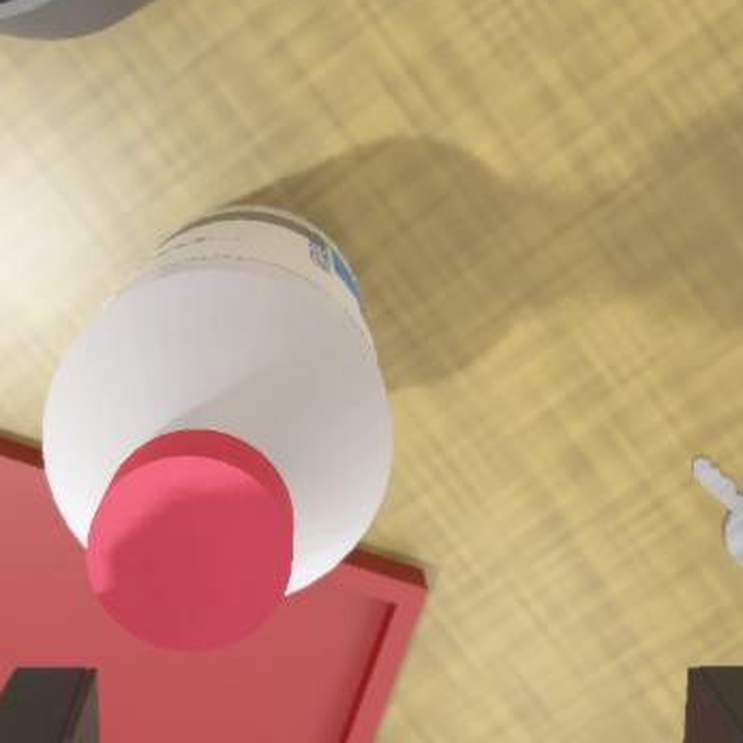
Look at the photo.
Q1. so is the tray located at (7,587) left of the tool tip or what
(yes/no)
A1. Yes

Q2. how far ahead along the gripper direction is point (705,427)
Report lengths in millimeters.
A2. 188

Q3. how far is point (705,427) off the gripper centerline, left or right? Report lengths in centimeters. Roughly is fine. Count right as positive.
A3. 11

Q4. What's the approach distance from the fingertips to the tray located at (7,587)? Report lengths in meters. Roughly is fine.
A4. 0.19

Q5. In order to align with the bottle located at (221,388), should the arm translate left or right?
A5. left

